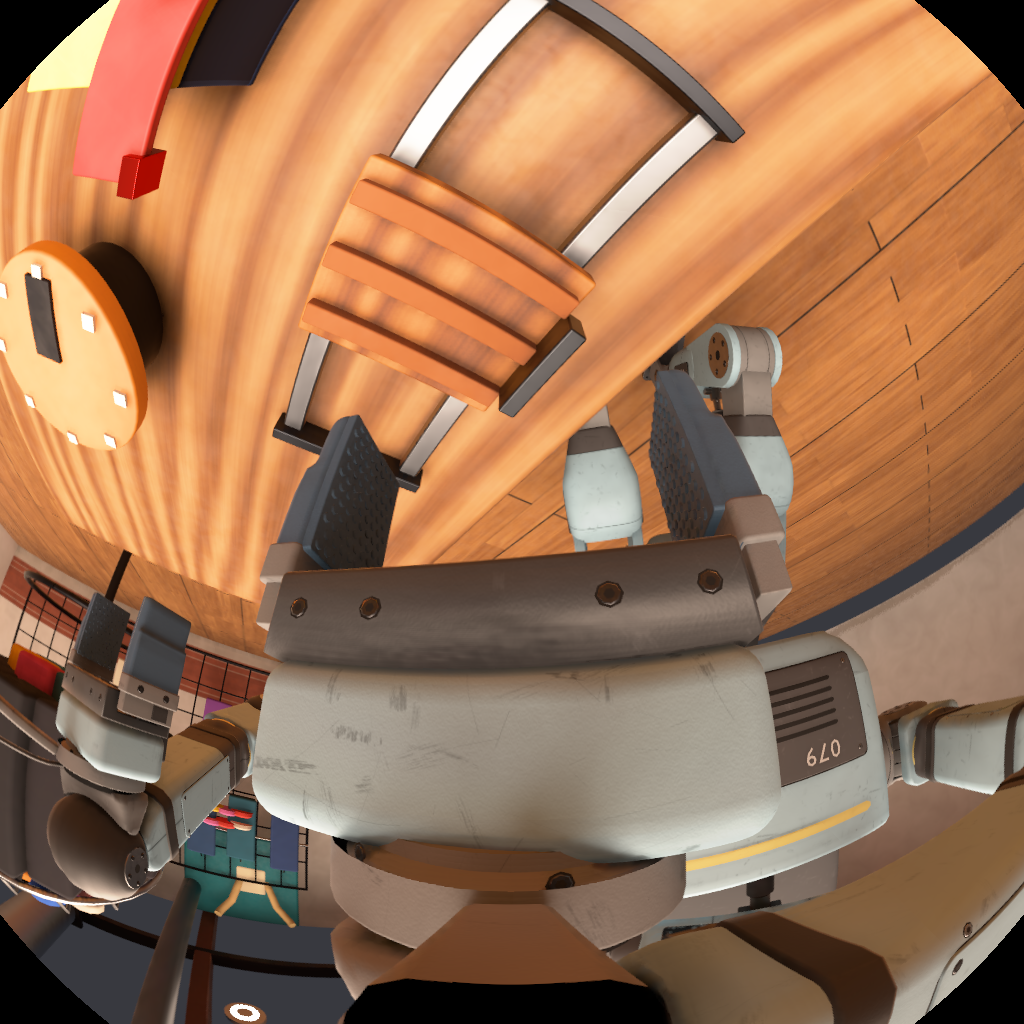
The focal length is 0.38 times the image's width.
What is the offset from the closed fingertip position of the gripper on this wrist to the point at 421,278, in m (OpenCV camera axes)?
(-0.063, -0.136, 0.107)

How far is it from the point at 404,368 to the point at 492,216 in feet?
0.466

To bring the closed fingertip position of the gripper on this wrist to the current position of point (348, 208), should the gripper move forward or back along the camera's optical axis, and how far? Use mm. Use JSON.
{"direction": "forward", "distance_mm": 58}

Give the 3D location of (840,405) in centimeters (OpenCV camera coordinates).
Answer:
(140.6, -45.6, 122.3)

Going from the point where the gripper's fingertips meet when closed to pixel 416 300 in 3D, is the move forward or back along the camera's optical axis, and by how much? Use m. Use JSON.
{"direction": "forward", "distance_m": 0.110}

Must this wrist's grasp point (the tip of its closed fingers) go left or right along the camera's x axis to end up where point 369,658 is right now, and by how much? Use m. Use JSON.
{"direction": "left", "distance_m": 0.025}

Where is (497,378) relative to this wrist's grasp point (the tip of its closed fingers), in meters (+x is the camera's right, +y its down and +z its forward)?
(-0.011, -0.083, 0.181)

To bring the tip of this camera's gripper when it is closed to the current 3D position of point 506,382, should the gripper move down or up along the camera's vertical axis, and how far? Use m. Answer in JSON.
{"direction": "up", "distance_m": 0.078}

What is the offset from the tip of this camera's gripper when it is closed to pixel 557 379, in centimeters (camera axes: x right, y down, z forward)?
(4.6, -10.5, 24.5)

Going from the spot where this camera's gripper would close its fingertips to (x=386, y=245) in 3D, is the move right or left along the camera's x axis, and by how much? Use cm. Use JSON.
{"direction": "left", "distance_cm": 8.4}

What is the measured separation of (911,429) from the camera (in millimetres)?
1258

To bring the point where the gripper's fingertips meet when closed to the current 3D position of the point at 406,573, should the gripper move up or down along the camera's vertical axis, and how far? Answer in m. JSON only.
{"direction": "down", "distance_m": 0.038}

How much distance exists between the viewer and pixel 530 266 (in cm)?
22.6

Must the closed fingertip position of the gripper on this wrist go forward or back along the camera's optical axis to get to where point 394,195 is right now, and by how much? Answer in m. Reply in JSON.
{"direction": "forward", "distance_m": 0.048}

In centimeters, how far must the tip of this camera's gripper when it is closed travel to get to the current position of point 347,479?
5.5

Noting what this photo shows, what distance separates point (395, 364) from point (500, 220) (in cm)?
14.3

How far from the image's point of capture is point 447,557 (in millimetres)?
2194

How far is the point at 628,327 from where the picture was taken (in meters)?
0.323

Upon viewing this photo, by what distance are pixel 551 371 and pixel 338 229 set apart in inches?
7.27

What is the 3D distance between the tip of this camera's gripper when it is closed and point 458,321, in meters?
0.170
